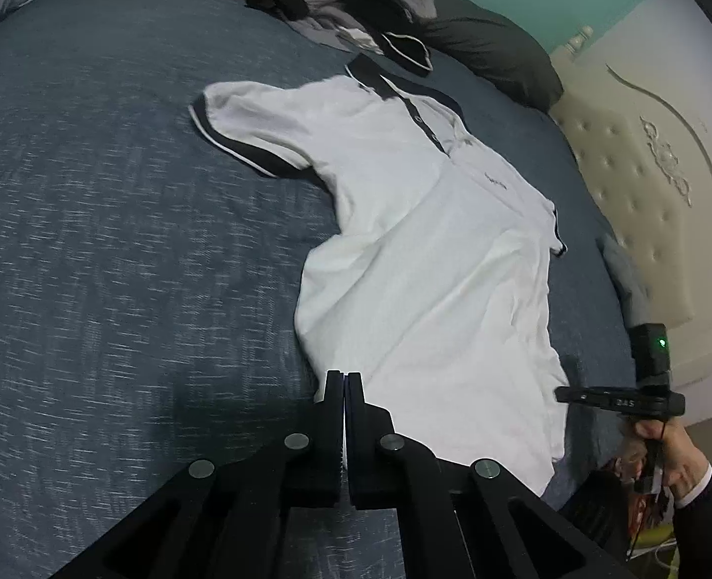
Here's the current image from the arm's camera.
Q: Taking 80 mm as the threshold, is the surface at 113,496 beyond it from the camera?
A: Yes
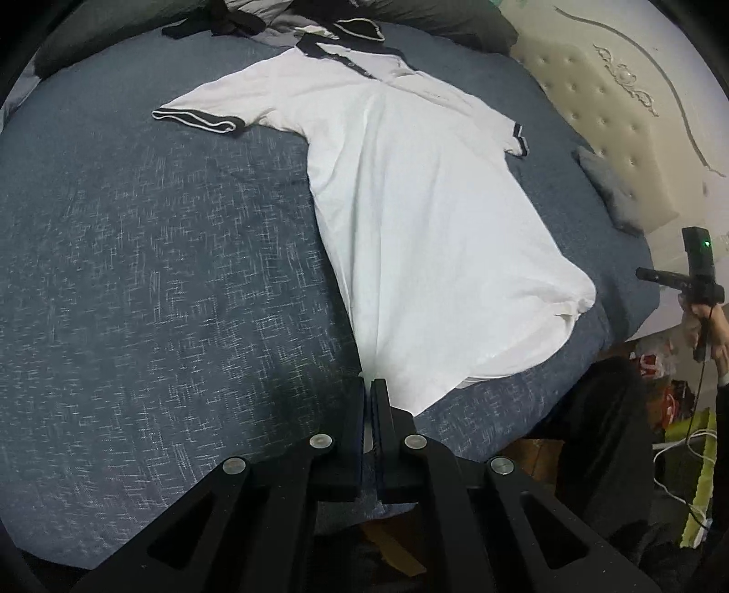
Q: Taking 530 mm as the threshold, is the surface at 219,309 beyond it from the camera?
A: No
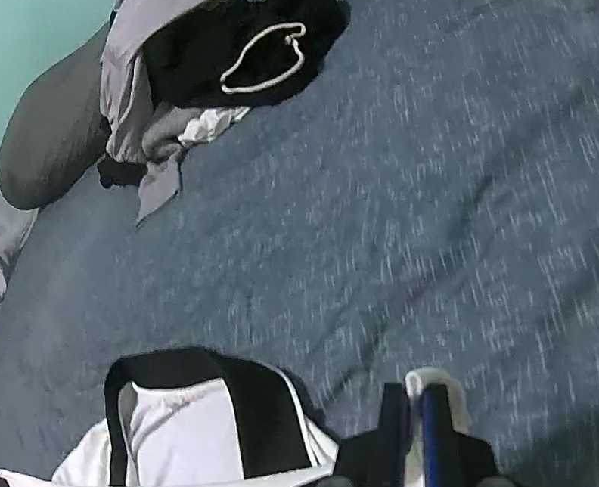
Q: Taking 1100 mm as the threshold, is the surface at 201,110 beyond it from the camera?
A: No
